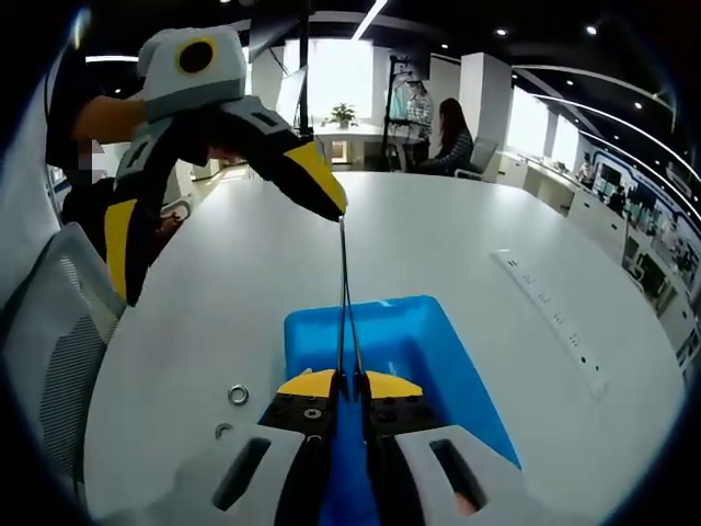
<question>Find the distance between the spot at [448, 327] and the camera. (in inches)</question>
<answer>around 6.3 inches</answer>
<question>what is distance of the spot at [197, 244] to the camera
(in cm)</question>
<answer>around 32.8 centimeters</answer>
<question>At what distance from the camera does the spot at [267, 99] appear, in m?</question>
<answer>around 3.091 meters</answer>
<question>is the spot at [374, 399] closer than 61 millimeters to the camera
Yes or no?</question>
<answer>no</answer>
